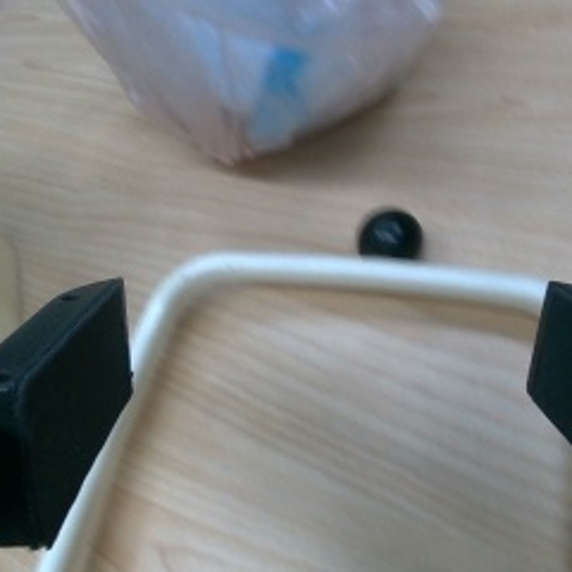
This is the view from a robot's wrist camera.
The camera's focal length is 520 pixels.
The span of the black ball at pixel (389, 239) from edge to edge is 2.2 centimetres.
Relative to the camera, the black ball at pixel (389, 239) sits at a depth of 18.8 centimetres.
